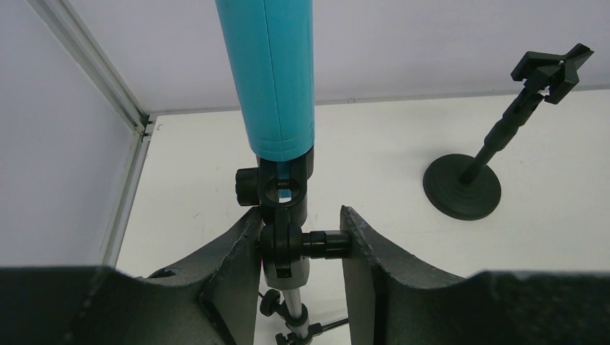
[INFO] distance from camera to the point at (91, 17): 0.447 m
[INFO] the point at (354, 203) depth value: 0.473 m
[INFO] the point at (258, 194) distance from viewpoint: 0.135 m
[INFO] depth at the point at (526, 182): 0.474 m
